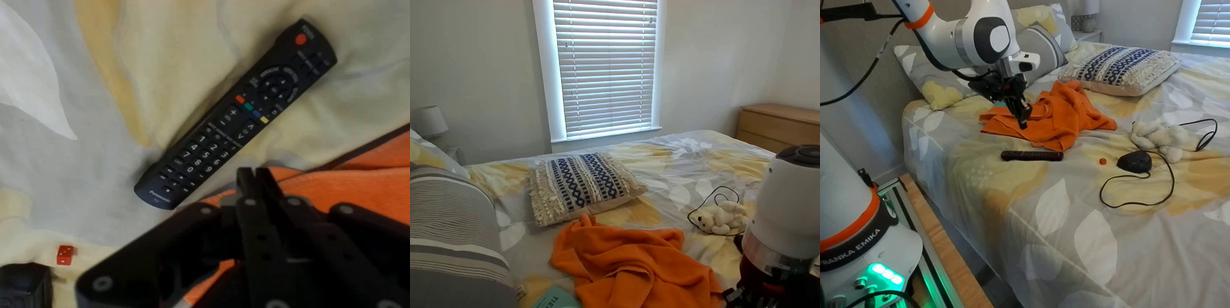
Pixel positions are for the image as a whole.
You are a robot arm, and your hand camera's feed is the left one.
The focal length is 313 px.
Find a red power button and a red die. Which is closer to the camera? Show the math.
Red power button: at (300, 39), depth ≈ 23.4 cm
Red die: at (64, 254), depth ≈ 35.2 cm
Depths: 23.4 < 35.2
Closer: red power button
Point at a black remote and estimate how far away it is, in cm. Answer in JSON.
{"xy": [214, 132], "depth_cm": 27.5}
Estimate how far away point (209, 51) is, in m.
0.255
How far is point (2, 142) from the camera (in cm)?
30.9
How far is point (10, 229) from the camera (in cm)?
34.9
